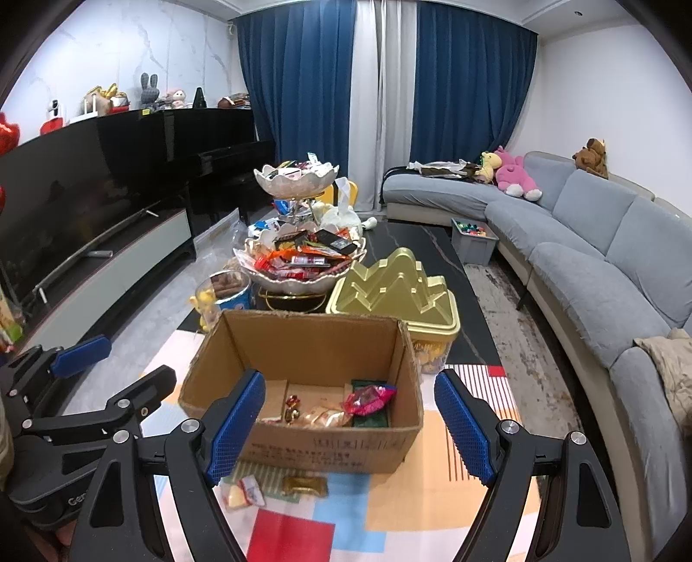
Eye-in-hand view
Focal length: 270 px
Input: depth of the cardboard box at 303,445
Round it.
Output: 9 inches
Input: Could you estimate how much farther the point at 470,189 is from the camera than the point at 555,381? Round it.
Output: 34 inches
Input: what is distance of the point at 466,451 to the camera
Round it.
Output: 3 inches
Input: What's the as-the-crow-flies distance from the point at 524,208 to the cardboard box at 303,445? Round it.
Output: 73 inches
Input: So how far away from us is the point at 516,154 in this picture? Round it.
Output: 81 inches
